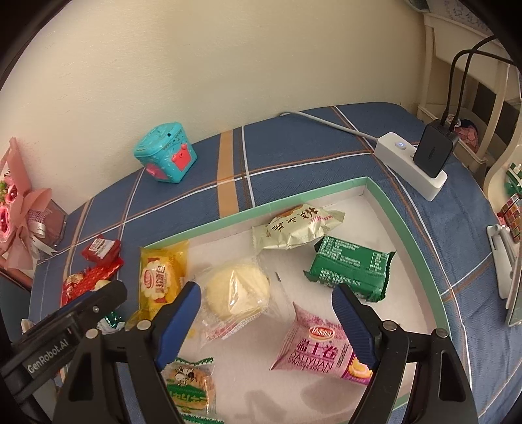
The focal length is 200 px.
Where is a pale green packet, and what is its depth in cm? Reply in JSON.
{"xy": [303, 224], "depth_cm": 17.9}
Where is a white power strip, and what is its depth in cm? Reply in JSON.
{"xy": [394, 150], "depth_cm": 22.2}
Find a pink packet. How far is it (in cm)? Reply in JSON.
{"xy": [316, 345], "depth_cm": 12.7}
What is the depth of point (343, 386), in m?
0.131
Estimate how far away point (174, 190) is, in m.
0.309
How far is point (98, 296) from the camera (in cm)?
8.7
